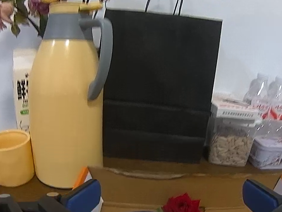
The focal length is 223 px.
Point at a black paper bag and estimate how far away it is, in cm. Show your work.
Pixel: (161, 87)
Endpoints: (150, 160), (164, 13)
Size in the image = √((164 - 150)² + (160 - 13)²) = 148 px
Physical size ≈ 32.5 cm
Depth = focal length × physical size / size in the image = 223 × 32.5 / 148 = 49.0 cm
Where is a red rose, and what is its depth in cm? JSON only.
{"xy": [183, 210], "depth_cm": 30.3}
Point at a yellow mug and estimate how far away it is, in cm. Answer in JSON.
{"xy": [6, 157], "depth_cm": 29.9}
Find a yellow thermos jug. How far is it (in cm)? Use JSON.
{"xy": [66, 105], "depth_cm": 31.4}
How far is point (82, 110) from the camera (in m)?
0.33
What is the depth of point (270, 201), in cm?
10.2
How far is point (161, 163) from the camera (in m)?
0.50
